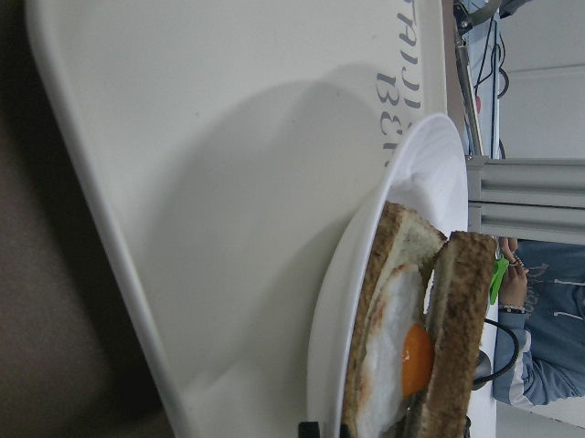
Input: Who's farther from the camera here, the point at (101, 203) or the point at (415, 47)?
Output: The point at (415, 47).
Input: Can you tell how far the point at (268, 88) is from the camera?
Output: 6.7in.
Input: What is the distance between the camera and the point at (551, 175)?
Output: 13.2in.
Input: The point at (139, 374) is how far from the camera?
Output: 5.3in.
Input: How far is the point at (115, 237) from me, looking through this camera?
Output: 4.4in.
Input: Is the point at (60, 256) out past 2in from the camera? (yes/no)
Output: Yes.
